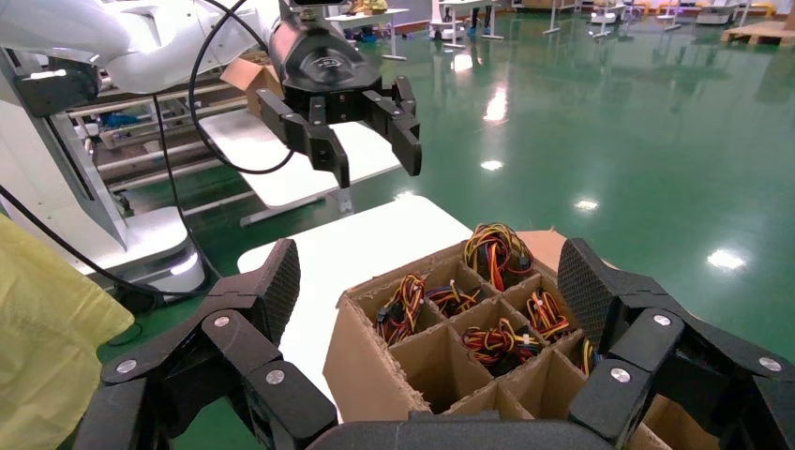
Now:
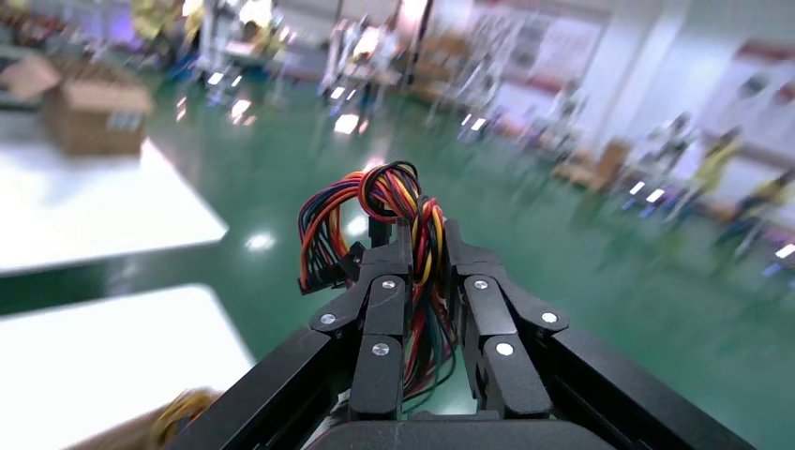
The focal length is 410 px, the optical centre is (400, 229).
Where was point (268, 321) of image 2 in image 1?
hidden
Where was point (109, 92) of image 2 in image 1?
hidden
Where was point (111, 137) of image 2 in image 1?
hidden
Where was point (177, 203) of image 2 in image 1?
[368, 144]
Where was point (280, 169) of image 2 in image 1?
[419, 115]
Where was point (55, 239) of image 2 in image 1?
[300, 184]
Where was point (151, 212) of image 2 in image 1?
[352, 154]
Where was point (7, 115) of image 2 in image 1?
[226, 114]
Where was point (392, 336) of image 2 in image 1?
on the gripper
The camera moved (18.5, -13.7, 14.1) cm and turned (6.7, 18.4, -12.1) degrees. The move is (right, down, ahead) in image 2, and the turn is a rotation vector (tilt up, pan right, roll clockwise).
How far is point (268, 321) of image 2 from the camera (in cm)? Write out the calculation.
Match in image 1: hidden, so can't triangulate
Depth by eye ≈ 191.5 cm
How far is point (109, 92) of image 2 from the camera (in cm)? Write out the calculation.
Match in image 1: hidden, so can't triangulate
Depth by eye ≈ 139.4 cm
